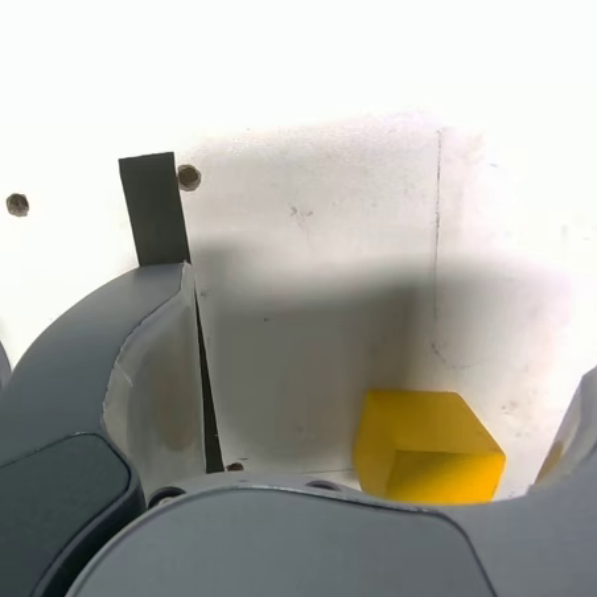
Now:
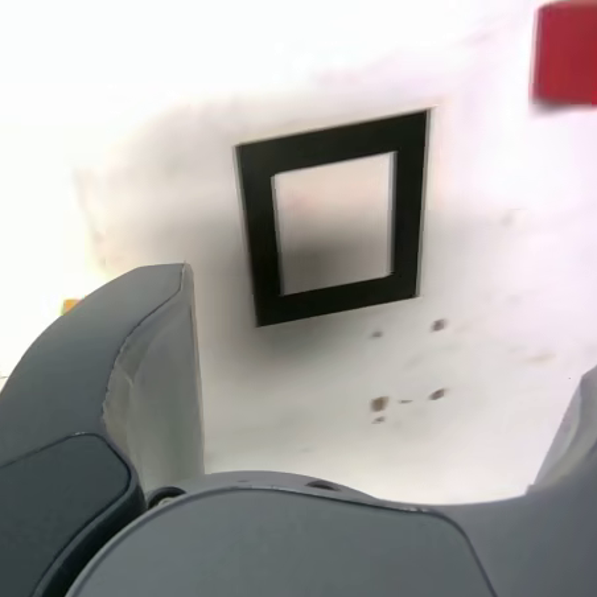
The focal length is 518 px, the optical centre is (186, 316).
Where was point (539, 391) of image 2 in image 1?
out of view
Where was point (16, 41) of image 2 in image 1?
[417, 51]
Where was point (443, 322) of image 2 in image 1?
out of view
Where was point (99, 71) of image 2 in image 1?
[516, 97]
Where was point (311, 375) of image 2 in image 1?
out of view
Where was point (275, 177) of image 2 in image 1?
out of view
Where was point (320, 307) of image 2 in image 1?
out of view
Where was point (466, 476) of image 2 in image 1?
out of view
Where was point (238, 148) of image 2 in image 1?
out of view
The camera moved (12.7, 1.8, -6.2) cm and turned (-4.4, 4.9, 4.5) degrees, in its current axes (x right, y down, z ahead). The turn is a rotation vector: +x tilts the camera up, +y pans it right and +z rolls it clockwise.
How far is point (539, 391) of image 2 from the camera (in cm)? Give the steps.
Match in image 1: out of view, so can't triangulate
Estimated depth: about 34.7 cm
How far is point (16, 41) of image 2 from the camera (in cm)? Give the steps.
Match in image 1: (417, 51)
Lens distortion: small
Without the rotation = (417, 51) rotated by (4.4, -4.9, -4.5) degrees = (352, -8)
Disparity in x = 352 - 16 = 336 px
Pixels from centre = 352 - 186 = 166 px
Depth = (focal length * move right - pixels from centre * move ahead) / disparity = (518 * 12.7 - 166 * (-6.2)) / 336 = (6578.6 - (-1029.2)) / 336 = 7607.8 / 336 = 22.6 cm
